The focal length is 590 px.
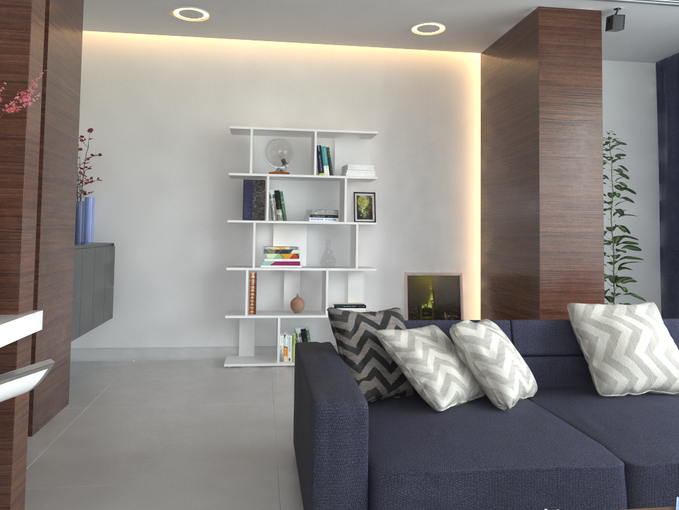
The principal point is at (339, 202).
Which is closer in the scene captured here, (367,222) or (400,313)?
(400,313)

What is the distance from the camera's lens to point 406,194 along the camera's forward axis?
16.2 ft

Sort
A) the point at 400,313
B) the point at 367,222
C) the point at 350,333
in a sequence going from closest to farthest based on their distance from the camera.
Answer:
1. the point at 350,333
2. the point at 400,313
3. the point at 367,222

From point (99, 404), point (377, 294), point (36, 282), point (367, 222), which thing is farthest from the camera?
point (377, 294)

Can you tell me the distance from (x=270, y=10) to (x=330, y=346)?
8.16 ft

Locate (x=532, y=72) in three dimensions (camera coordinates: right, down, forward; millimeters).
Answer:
(1317, -892, 4005)

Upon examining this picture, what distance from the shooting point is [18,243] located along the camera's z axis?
5.69 feet

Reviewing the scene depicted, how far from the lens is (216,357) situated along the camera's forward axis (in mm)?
4660

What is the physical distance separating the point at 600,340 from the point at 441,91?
9.44ft

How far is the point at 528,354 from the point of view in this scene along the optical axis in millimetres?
2772

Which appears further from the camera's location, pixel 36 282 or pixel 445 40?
pixel 445 40

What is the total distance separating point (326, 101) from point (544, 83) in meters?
1.77

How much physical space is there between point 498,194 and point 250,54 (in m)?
2.30

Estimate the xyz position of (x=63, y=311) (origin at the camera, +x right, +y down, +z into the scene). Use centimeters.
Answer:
(-155, 61, 330)

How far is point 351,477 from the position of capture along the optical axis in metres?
1.79

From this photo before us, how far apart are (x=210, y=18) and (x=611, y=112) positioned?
11.3 ft

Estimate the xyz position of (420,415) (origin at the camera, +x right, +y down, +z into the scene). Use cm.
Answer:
(31, 81, 223)

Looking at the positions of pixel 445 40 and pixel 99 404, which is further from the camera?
pixel 445 40

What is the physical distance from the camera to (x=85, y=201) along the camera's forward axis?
4475mm

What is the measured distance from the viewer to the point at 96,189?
461 cm

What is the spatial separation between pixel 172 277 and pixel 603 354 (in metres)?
3.23

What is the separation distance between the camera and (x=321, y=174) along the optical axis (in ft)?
15.2

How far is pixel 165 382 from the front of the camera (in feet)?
12.9
